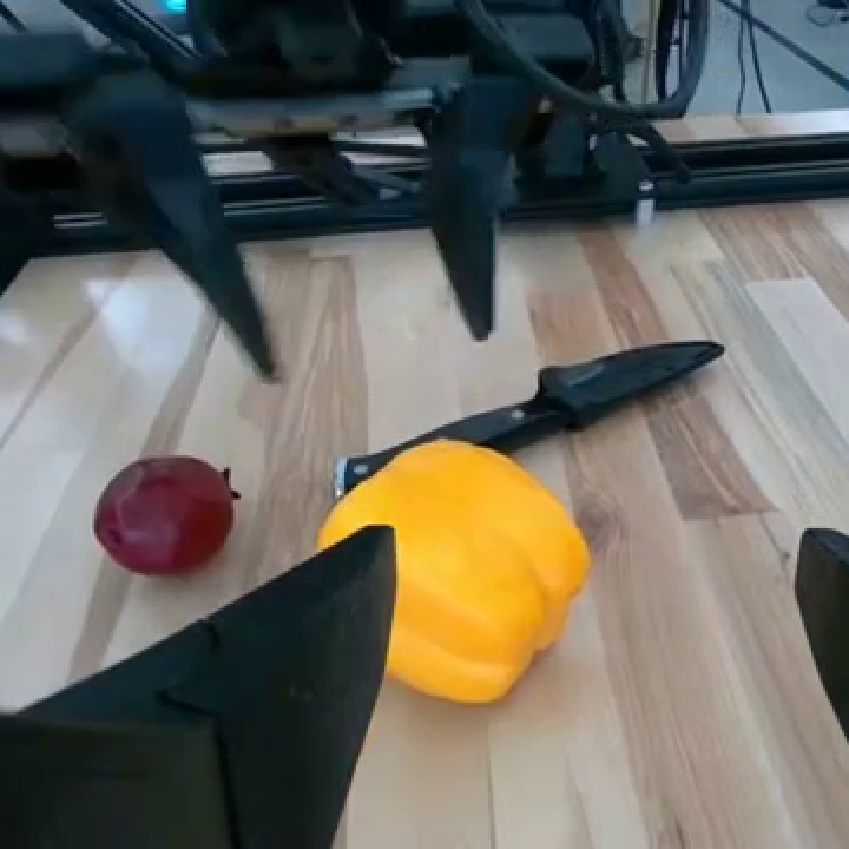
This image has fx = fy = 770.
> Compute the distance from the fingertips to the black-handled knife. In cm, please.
25.0
